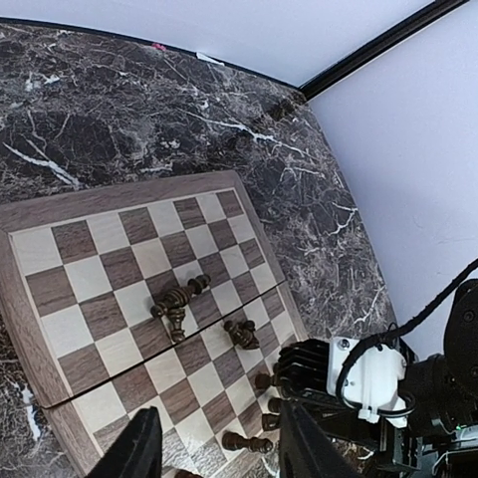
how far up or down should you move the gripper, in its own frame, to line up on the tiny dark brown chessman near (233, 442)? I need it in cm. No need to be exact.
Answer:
It's 18 cm down in the gripper's frame.
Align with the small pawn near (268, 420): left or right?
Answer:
For the small pawn near (268, 420), it's right.
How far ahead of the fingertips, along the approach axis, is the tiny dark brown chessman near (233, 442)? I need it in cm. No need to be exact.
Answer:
Roughly 10 cm.
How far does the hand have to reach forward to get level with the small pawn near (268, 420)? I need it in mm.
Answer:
Still 137 mm.
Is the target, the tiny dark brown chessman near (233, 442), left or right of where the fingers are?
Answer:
Right, as far as I can tell.
